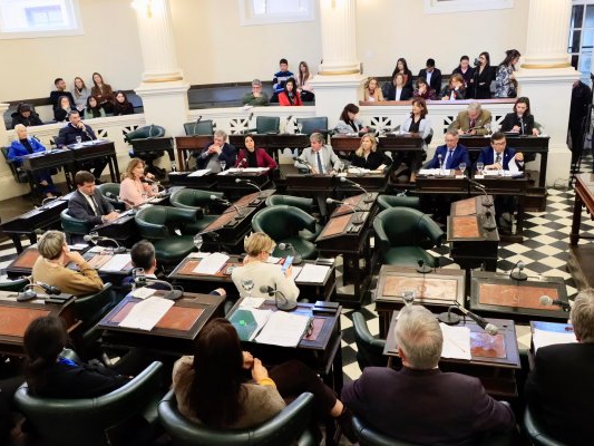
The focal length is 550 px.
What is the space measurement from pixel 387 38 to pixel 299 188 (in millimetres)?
5907

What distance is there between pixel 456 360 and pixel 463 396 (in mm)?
568

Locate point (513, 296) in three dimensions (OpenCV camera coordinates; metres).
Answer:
(1.33, 0.45, 3.36)

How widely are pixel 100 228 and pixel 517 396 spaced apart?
4160 mm

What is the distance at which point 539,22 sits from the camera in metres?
7.86

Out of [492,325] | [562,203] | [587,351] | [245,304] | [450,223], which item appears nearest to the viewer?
[587,351]

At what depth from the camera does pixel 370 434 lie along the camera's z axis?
2237 mm

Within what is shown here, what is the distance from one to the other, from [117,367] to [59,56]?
391 inches

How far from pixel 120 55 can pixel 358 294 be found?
9269 millimetres

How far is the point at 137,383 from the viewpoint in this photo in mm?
2653

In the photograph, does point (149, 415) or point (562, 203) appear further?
point (562, 203)

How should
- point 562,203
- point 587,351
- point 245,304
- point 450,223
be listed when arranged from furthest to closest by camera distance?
point 562,203, point 450,223, point 245,304, point 587,351

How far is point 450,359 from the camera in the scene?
271 centimetres

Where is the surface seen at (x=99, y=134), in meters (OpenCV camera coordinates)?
(-3.61, -1.62, 10.20)

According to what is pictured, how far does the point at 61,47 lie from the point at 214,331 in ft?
36.0

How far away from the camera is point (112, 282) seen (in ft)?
14.4

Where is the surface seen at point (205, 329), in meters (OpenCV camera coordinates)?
(-0.38, 0.45, 2.33)

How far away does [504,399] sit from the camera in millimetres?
2727

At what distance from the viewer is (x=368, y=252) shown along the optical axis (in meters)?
5.36

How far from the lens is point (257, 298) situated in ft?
11.4

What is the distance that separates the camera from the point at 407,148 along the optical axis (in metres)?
7.46

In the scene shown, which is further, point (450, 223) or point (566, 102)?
point (566, 102)

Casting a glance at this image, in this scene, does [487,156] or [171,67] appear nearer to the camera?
[487,156]
